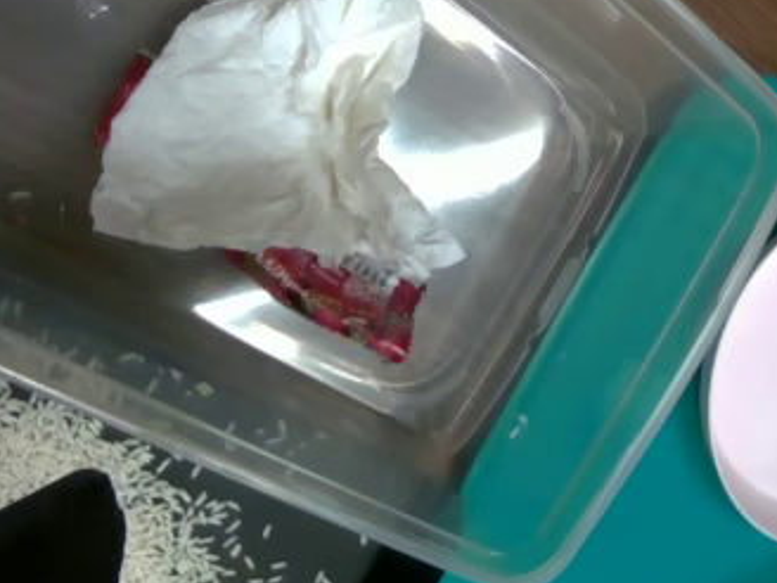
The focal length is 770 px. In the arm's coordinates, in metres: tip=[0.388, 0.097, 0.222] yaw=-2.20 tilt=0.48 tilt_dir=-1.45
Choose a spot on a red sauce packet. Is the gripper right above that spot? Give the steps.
Red sauce packet: pixel (351, 297)
Where the gripper would land: (303, 269)
Offset right in the image ≈ 0.017 m
Offset up in the image ≈ -0.012 m
Image right, in the arm's axes = (cos(yaw), sin(yaw)) = (cos(-2.20), sin(-2.20)) = (-0.589, -0.808)
Image up, in the arm's axes = (-sin(yaw), cos(yaw)) = (0.808, -0.589)
Move = offset right × image right + offset up × image up = 0.017 × (-0.589, -0.808) + (-0.012) × (0.808, -0.589) = (-0.020, -0.007) m
Goal = tip + move = (0.388, 0.097) + (-0.020, -0.007) = (0.368, 0.090) m
Length of the move = √((-0.020)² + (-0.007)²) = 0.021 m
Lined up (within 0.02 m)? 0.021 ≥ 0.02, so no
